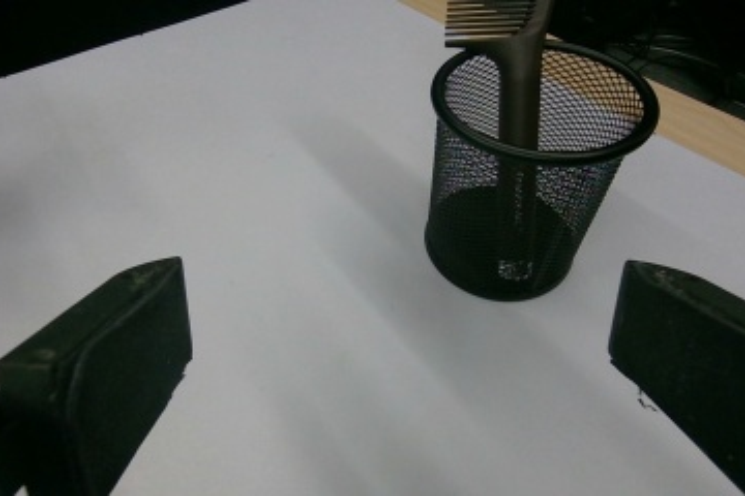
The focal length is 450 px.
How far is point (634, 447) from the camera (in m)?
0.188
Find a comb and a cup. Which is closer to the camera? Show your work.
Comb: at (518, 94), depth ≈ 20.0 cm
Cup: at (532, 176), depth ≈ 17.2 cm
Comparison: 17.2 < 20.0
Closer: cup
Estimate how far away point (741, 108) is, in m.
1.349
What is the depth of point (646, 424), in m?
0.193
